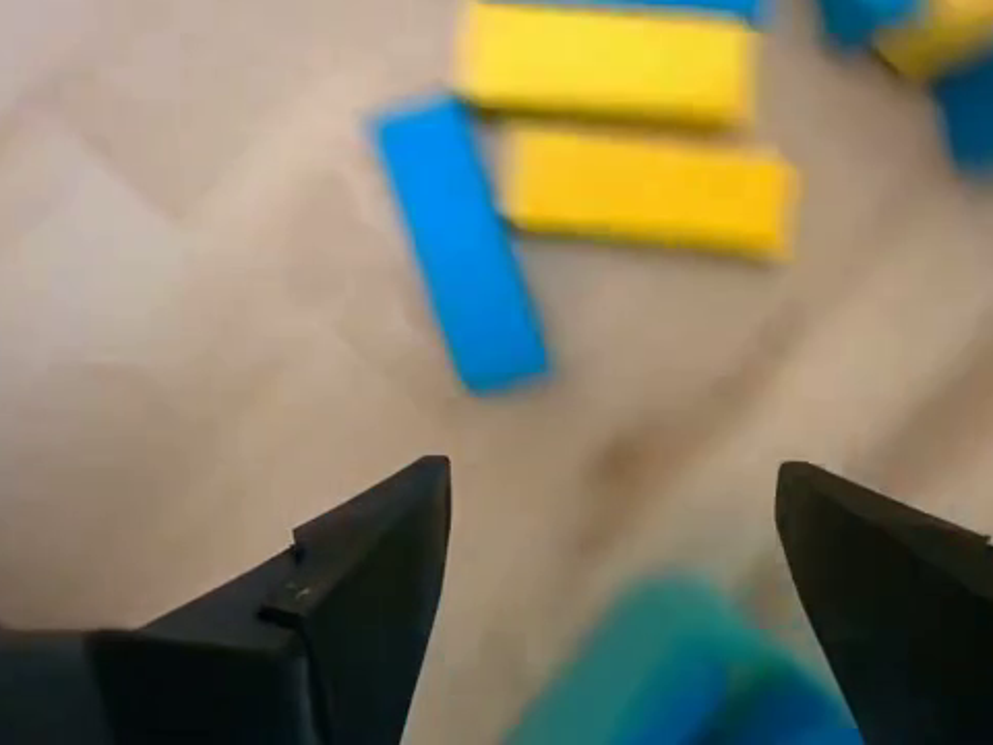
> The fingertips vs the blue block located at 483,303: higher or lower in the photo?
In the photo, the fingertips appear lower than the blue block located at 483,303.
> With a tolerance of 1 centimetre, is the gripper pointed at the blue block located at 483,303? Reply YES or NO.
NO
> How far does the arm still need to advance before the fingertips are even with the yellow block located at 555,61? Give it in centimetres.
Depth-wise, along the approach, the yellow block located at 555,61 lies in front of the fingers by 9.6 centimetres.
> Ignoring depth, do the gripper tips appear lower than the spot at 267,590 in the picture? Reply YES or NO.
NO.
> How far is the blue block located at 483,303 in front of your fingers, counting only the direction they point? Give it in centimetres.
The along-axis distance from the fingertips to the blue block located at 483,303 works out to 7.8 centimetres.
